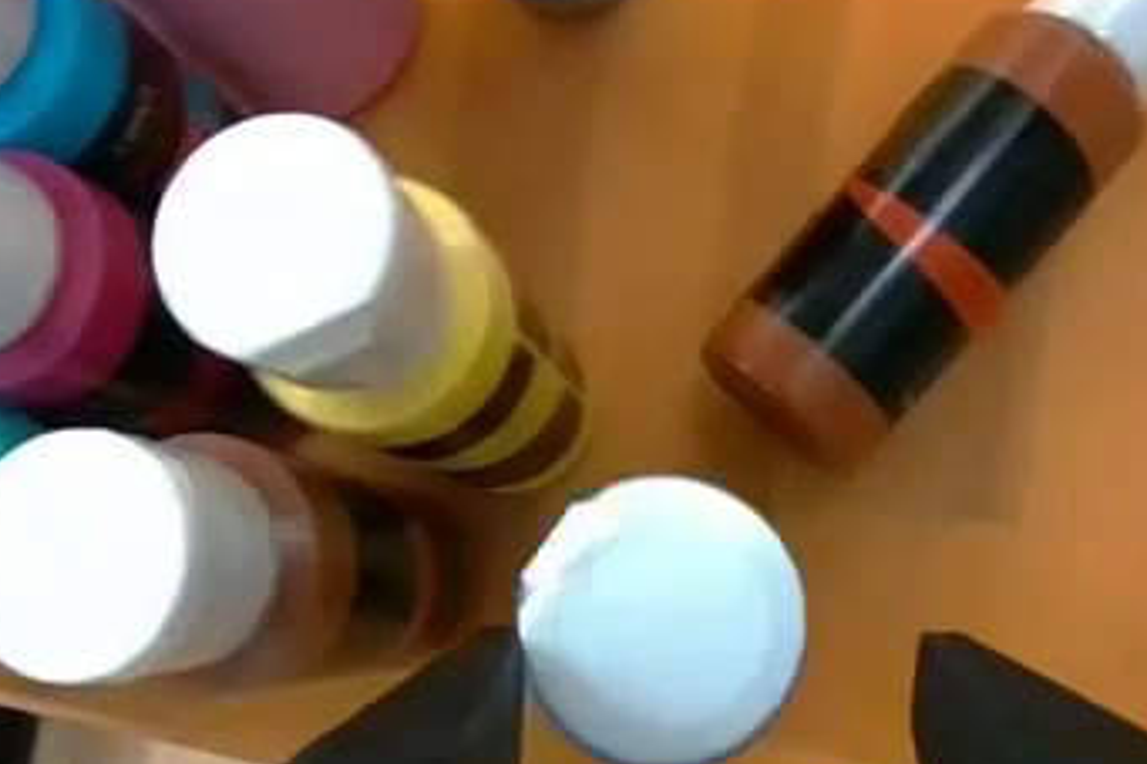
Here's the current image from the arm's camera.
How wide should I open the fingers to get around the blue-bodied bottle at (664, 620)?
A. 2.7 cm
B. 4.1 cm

A

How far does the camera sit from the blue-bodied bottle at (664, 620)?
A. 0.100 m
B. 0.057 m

A

